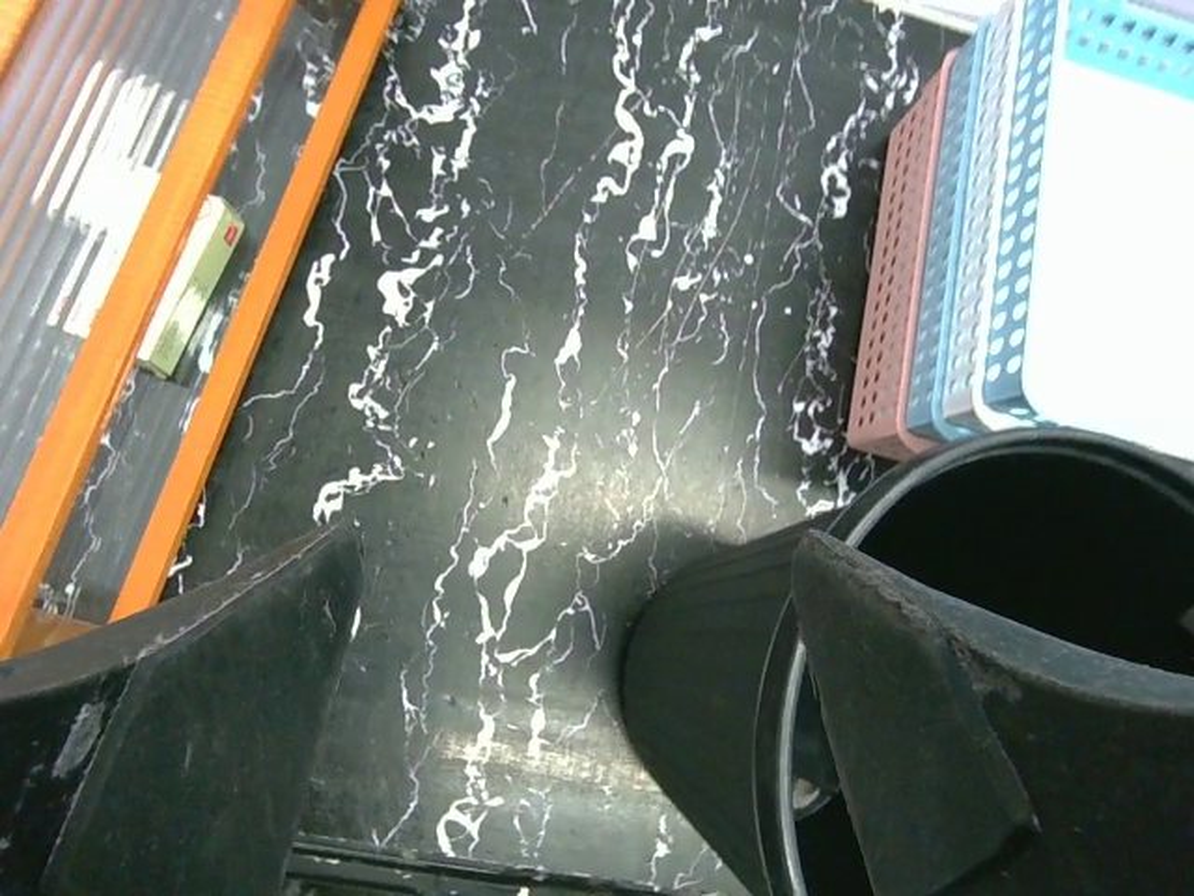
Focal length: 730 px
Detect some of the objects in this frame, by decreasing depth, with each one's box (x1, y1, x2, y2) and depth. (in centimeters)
1. pink plastic basket: [847, 52, 955, 459]; 49.7 cm
2. blue plastic basket: [981, 0, 1194, 424]; 46.7 cm
3. blue plastic basket: [907, 22, 989, 441]; 45.6 cm
4. orange wooden rack: [0, 0, 401, 659]; 30.6 cm

